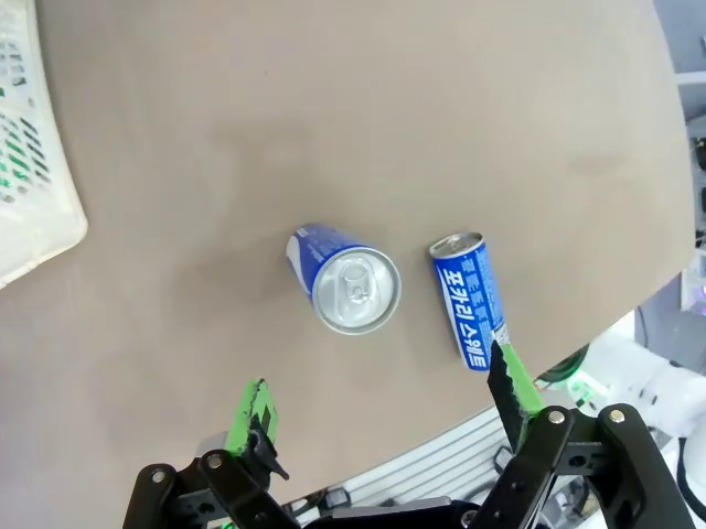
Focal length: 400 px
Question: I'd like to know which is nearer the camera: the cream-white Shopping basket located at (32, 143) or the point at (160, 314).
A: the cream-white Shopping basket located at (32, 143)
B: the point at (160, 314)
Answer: A

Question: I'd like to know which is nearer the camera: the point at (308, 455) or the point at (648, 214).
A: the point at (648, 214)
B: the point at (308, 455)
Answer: B

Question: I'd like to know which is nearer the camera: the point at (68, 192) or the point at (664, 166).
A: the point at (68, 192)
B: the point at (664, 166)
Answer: A

